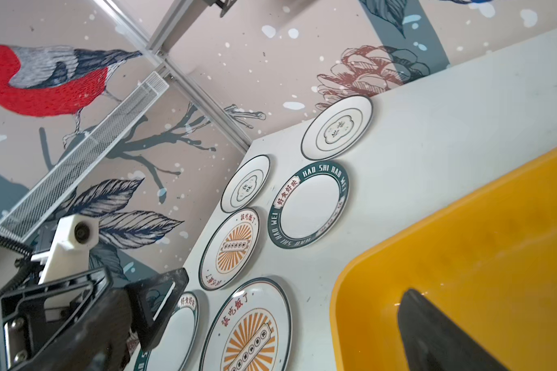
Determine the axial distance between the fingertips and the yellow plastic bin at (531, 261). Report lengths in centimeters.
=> 11.8 cm
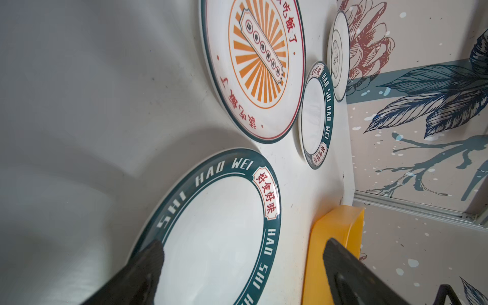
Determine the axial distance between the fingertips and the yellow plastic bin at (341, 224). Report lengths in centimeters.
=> 19.4 cm
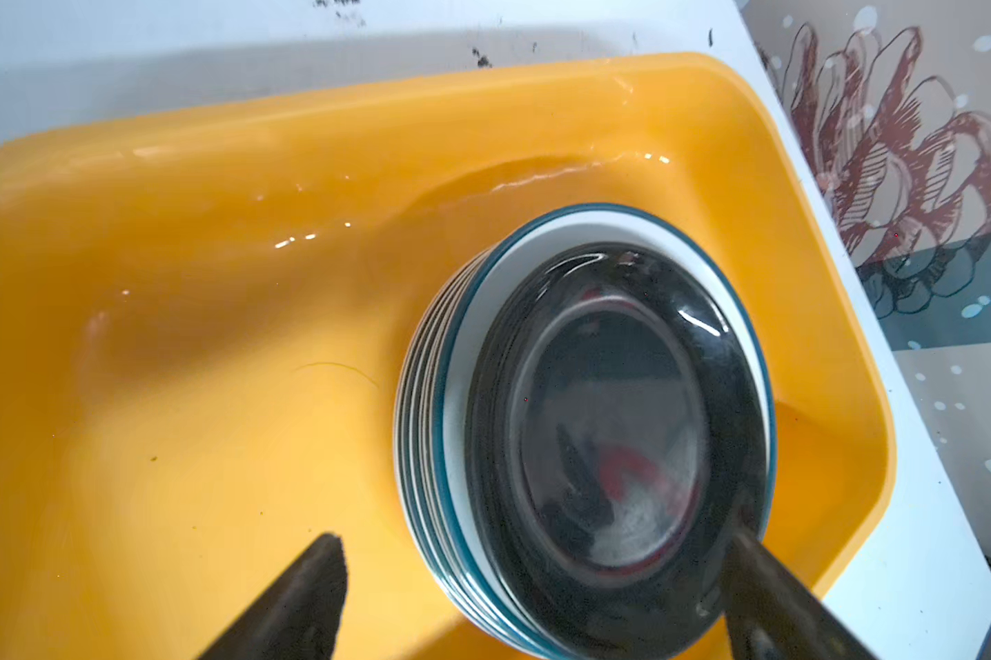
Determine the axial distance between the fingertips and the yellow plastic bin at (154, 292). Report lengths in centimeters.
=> 9.6 cm
